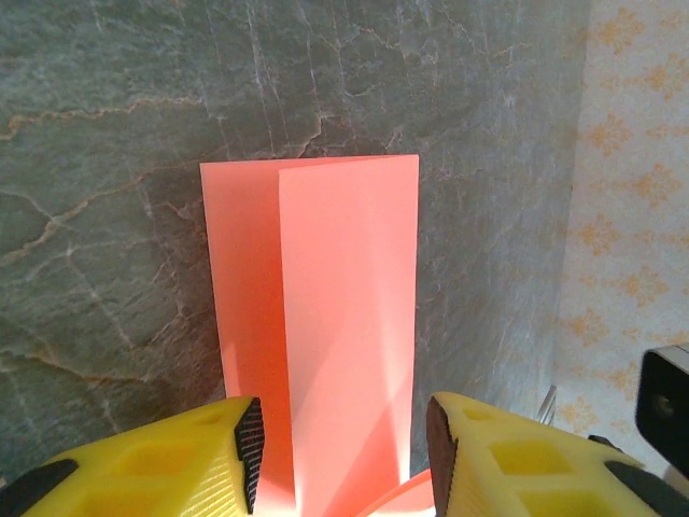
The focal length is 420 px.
From the camera, how far is the paper located at 323,323? A rough figure will do. Reply in plain English.

Approximately 4 inches.

